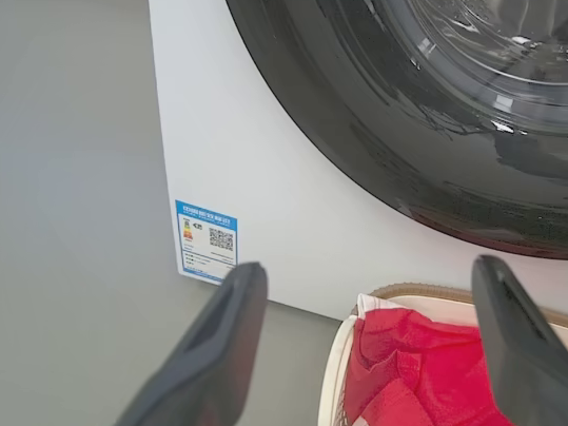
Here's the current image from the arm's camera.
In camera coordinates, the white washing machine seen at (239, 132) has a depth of 43.3 centimetres.
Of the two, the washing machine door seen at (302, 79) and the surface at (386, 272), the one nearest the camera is the washing machine door seen at (302, 79).
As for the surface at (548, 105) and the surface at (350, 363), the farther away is the surface at (350, 363).
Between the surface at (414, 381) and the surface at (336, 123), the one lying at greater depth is the surface at (414, 381).
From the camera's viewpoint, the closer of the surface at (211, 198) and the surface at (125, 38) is the surface at (211, 198).
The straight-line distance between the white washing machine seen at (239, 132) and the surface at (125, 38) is 66.1 centimetres.
